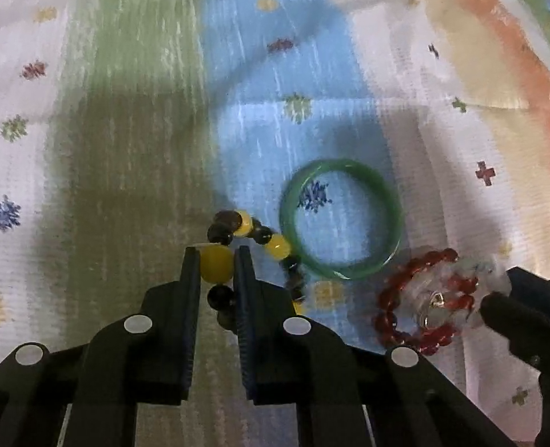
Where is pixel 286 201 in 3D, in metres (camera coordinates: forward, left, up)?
(0.205, -0.007, 0.013)

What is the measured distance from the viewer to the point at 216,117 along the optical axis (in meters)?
0.211

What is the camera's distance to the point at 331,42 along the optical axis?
244mm

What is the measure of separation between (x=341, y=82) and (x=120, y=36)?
16.9 centimetres

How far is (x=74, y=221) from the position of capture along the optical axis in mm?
175

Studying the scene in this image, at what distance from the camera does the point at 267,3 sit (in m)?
0.251

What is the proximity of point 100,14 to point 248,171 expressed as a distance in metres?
0.182

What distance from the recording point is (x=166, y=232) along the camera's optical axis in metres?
0.186

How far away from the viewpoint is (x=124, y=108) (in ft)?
0.661

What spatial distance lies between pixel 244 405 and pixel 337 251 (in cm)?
9.9

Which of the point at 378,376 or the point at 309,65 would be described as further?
the point at 309,65

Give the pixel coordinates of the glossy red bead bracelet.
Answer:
(416, 305)

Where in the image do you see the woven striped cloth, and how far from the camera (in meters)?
[153,54], 0.217 meters

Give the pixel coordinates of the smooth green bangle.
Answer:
[342, 222]

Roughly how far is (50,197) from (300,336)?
17.0cm

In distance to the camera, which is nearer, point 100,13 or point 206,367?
point 206,367

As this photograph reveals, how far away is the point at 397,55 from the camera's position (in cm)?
25.2

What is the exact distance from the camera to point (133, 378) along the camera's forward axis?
67mm

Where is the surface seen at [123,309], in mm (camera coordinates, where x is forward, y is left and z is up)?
(168, 77, -47)

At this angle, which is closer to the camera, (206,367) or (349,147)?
(206,367)
